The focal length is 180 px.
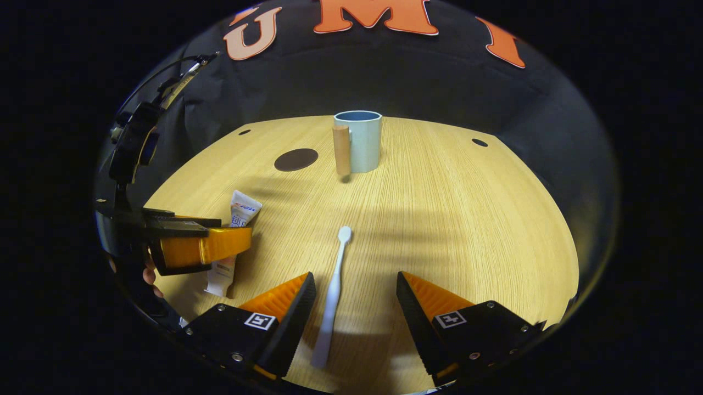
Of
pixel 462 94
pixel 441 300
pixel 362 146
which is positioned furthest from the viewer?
pixel 462 94

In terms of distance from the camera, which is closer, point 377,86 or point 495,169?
point 495,169

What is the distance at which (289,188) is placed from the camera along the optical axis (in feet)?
0.834

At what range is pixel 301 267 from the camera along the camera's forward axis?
0.524 feet

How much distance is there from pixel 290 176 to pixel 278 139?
0.740 feet

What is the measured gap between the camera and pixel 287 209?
0.220 meters

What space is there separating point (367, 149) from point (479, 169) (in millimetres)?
239

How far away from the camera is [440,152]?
13.11 inches

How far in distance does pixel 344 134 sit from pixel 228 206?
214mm

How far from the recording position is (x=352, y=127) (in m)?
0.213

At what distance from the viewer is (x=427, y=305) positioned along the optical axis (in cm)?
8.3

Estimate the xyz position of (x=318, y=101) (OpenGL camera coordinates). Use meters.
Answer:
(-0.121, 0.404, -0.522)

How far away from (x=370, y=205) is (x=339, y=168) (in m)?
0.071

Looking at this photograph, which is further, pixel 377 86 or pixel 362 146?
pixel 377 86

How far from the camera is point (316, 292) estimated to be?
13.7 centimetres

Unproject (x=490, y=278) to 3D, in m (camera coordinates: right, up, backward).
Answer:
(0.150, -0.094, -0.131)

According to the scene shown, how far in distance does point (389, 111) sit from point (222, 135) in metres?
0.749

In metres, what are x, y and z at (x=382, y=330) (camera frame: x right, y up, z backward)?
(0.025, -0.123, -0.111)

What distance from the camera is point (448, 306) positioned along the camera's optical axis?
77 millimetres

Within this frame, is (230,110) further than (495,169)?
Yes

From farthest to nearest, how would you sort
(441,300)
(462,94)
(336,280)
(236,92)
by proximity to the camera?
(236,92)
(462,94)
(336,280)
(441,300)

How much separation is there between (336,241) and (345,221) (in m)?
0.030

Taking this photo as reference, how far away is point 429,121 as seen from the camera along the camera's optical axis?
0.507 m
